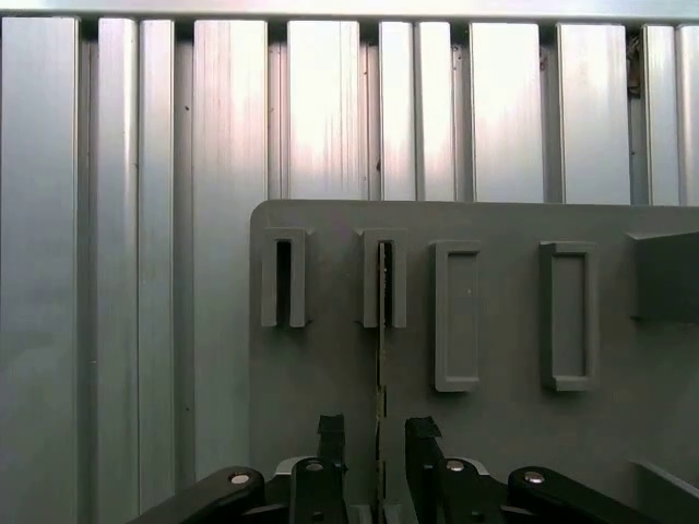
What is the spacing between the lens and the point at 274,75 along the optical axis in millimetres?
189

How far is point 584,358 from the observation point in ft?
0.55

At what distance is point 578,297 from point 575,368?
0.03m

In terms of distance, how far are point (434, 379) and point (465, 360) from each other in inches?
0.57

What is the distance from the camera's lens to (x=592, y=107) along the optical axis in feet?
0.62

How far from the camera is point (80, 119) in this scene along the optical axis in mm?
181

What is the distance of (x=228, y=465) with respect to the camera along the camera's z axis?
0.18 metres

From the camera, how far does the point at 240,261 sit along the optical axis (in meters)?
0.18

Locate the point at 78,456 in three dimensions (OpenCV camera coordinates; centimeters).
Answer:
(-11.0, 7.7, 17.5)

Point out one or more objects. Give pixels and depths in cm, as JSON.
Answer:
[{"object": "grey fixture plate", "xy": [512, 438], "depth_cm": 17.7}, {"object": "narrow slotted holder", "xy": [383, 278], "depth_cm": 15.4}]

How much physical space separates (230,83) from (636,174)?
0.18m

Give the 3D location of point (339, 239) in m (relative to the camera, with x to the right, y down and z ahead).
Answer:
(-0.003, -0.012, 0.176)

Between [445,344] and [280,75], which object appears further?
[280,75]

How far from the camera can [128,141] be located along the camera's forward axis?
182 mm

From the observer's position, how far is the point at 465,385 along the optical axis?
16.6cm
